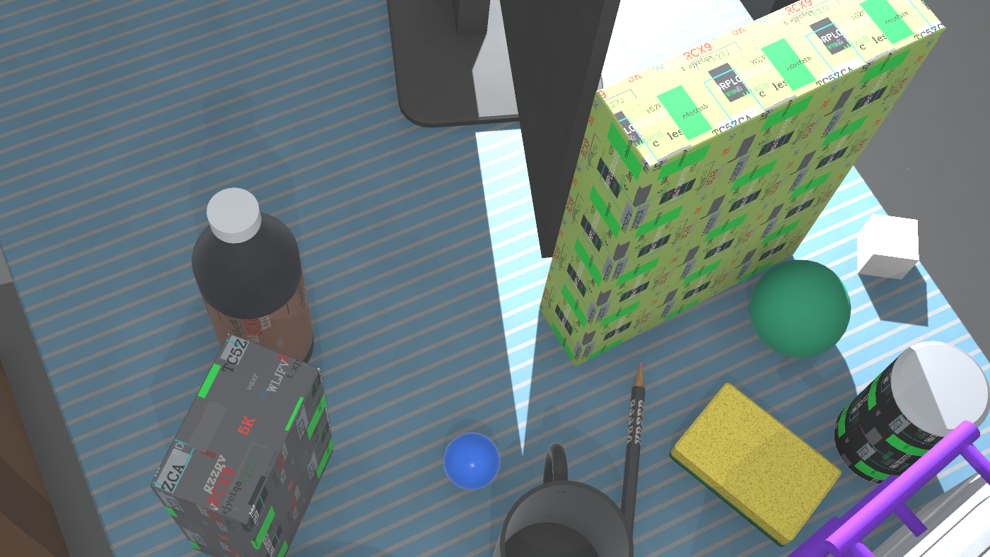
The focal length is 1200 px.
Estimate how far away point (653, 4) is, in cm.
104.2
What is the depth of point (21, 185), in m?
0.925
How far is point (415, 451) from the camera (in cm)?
85.9
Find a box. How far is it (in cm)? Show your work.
Position in the image: (722, 161)
Endpoints: (555, 244), (930, 51)
Span in pixels = √((930 - 555)² + (244 - 51)²) = 422 px
Physical span ≈ 26.1 cm
Depth = focal length · physical span / span in pixels = 1200 · 26.1 / 422 = 74.2 cm
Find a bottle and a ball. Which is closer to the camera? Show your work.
Bottle: at (252, 276), depth ≈ 72.8 cm
Ball: at (800, 308), depth ≈ 85.2 cm
Compare the depths: 72.8 < 85.2
Answer: bottle
